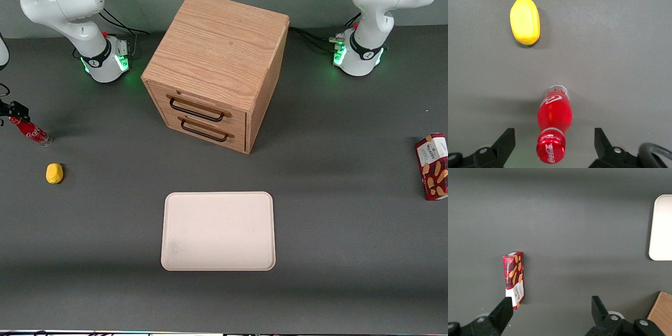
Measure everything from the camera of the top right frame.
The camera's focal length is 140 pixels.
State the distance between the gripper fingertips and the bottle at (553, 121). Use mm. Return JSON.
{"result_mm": 13}
